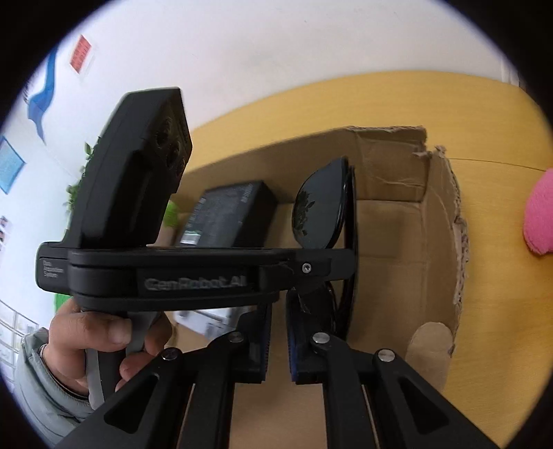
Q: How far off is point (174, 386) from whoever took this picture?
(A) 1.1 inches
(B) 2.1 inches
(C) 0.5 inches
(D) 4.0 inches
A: (B)
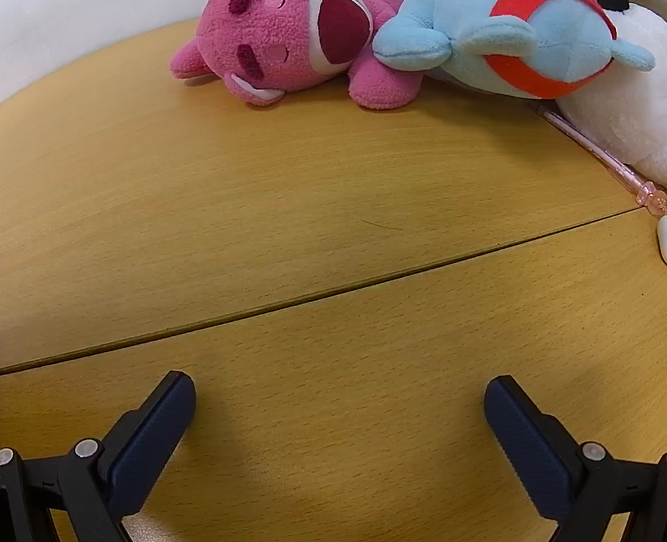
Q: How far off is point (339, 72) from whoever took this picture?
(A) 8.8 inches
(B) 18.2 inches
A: (A)
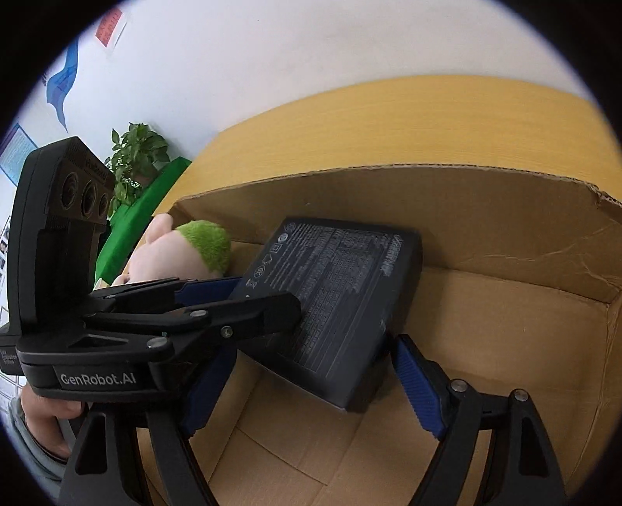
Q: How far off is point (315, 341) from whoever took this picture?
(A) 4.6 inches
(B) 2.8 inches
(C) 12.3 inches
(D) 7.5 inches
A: (A)
